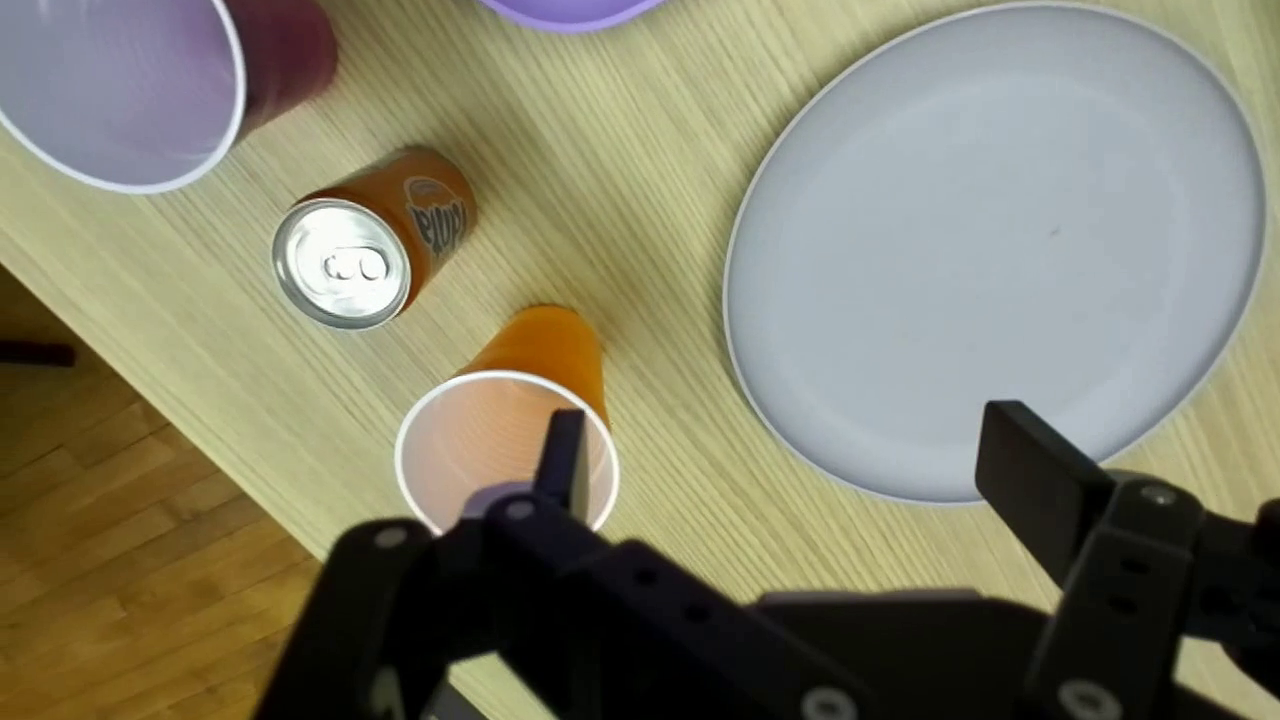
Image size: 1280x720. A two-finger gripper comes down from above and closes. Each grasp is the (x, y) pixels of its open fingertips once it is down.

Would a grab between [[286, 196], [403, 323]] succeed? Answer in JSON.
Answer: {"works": true}

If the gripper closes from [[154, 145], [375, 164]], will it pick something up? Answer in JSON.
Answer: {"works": false, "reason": "finger_hits_object"}

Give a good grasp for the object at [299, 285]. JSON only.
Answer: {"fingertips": [[306, 163], [434, 313]]}

